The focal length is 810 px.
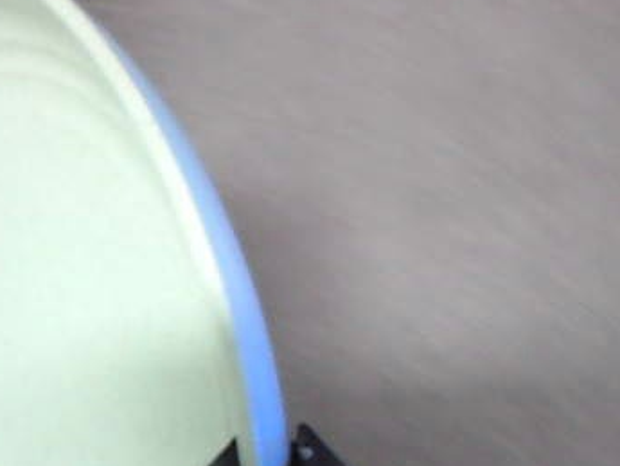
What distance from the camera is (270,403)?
109mm

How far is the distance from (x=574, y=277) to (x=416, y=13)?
0.419 feet

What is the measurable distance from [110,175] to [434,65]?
0.622 feet

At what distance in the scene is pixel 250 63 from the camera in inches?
14.77

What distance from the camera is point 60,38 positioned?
0.15m

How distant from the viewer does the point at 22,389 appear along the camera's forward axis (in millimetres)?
184

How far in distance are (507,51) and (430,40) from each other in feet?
0.11

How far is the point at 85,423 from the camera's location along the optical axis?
171 millimetres

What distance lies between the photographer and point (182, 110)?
39.3 cm

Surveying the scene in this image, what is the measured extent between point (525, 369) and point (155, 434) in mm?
148

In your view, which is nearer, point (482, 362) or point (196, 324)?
point (196, 324)

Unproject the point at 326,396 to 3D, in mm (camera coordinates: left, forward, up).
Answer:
(-6, 300, -61)

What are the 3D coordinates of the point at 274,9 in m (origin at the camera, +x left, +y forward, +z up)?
(0.016, 0.376, 0.100)

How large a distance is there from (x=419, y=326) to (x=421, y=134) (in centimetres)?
7.4

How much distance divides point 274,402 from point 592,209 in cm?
19.0

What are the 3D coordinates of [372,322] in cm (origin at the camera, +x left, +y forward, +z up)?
(-2.3, 29.9, -3.3)

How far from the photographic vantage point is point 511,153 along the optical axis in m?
0.29

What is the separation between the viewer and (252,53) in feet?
1.24

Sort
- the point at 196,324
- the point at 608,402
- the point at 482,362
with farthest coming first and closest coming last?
the point at 482,362 > the point at 608,402 > the point at 196,324

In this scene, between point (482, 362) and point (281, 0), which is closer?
point (482, 362)

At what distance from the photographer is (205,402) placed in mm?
145

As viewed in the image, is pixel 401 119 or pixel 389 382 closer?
pixel 389 382

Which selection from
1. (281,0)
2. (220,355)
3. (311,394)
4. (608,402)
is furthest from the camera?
(281,0)
